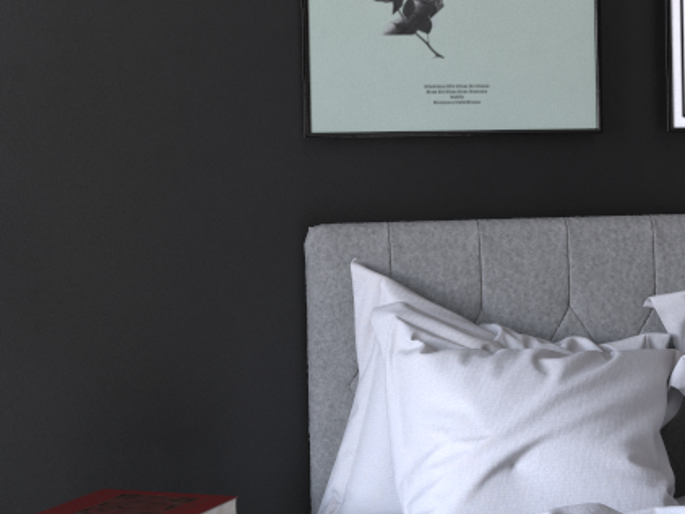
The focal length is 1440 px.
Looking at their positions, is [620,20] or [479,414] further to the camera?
[620,20]

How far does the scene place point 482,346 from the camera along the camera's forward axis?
3.41 metres

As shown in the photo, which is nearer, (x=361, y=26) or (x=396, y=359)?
(x=396, y=359)

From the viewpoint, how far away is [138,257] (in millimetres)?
3736

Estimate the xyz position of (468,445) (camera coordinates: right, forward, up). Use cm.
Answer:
(27, 310, -40)

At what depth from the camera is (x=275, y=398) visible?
149 inches

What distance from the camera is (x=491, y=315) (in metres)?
3.65

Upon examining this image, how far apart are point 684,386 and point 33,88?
5.80ft

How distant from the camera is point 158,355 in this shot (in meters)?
3.75

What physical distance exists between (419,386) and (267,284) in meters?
0.66

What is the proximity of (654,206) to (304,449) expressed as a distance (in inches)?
44.8

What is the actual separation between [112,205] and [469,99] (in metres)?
0.95

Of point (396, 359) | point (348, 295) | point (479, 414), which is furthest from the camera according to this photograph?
point (348, 295)

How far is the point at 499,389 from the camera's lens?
3173 millimetres

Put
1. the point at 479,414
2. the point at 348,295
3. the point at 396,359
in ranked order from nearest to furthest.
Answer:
the point at 479,414 → the point at 396,359 → the point at 348,295

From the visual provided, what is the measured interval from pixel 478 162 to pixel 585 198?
309 millimetres

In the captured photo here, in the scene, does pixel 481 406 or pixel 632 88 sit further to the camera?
pixel 632 88

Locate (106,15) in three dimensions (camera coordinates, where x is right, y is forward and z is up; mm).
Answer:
(-592, 3696, 612)

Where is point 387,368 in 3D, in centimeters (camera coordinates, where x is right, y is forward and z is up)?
(11, 337, -26)

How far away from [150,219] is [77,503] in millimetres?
801

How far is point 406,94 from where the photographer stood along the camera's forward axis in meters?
3.72

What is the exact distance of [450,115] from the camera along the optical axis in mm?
3737

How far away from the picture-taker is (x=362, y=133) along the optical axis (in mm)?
3713
